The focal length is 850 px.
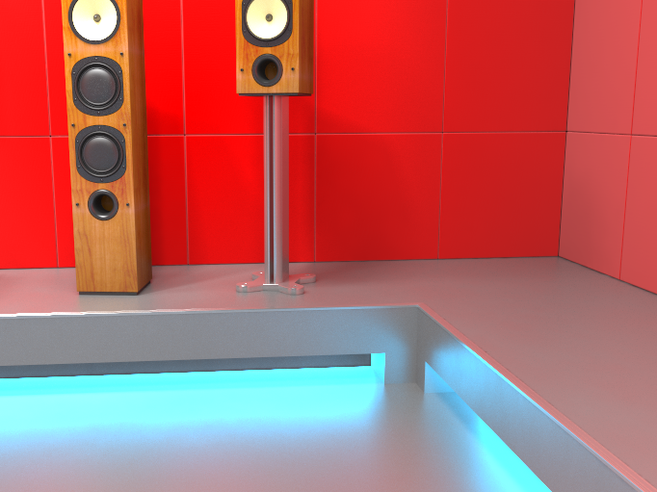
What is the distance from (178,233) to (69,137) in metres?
0.72

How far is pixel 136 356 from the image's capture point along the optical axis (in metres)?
2.53

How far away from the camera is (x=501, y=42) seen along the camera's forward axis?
3.38 meters

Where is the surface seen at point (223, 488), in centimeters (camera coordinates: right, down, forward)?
(-24, 55, 190)

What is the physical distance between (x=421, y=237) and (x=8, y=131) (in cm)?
164

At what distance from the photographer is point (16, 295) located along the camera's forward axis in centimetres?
274

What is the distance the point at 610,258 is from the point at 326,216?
3.45 ft

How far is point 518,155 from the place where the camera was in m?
3.46

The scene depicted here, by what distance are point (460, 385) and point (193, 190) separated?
1455mm

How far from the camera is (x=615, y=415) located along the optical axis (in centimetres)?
171

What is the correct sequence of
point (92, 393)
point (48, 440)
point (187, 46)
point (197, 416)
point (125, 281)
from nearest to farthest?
point (48, 440), point (197, 416), point (92, 393), point (125, 281), point (187, 46)

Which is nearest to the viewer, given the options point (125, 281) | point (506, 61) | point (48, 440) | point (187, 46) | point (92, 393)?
point (48, 440)

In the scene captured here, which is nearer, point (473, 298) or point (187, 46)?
point (473, 298)

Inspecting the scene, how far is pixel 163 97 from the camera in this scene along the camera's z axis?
3193mm

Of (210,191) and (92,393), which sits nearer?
(92,393)

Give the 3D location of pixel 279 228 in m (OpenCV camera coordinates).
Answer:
(-0.16, -0.06, 2.83)

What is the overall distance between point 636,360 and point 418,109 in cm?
155

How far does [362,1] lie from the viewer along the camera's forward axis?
3264 mm

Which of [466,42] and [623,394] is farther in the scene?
[466,42]

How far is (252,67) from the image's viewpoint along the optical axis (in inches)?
107

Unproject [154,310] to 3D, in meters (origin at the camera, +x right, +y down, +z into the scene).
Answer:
(-0.52, 0.19, 2.53)

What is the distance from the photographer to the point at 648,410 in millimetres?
1738

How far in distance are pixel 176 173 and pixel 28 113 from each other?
59cm
